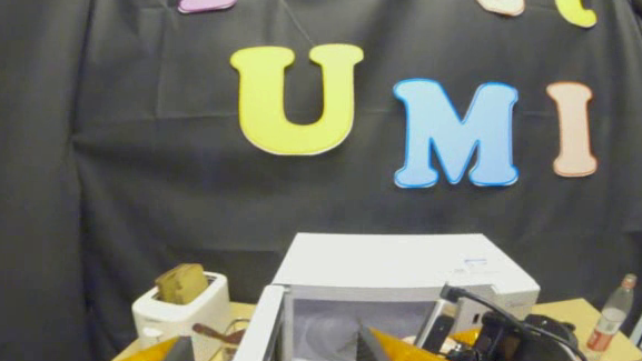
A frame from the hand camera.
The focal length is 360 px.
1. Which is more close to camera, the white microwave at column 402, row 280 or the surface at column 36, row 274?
The white microwave at column 402, row 280
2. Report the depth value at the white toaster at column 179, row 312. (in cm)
55.2 cm
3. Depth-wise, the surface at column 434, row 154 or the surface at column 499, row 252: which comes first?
The surface at column 499, row 252
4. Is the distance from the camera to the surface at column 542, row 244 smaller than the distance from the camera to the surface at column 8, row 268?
No
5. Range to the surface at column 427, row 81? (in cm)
88.3 cm
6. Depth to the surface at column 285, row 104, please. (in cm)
89.8 cm
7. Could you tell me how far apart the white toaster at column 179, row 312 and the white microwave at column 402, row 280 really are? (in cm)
38.5 cm
